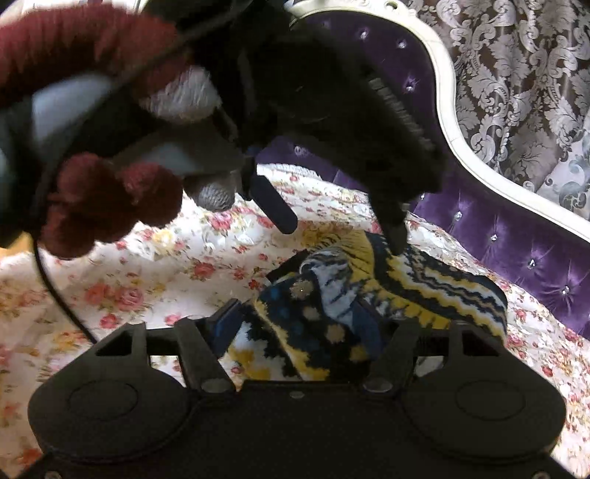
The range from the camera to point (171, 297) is 19.4 centimetres.
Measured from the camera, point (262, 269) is 25.1 centimetres away.
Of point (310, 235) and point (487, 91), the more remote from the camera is point (487, 91).
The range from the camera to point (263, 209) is 18.2 centimetres.
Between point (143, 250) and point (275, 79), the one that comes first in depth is point (275, 79).
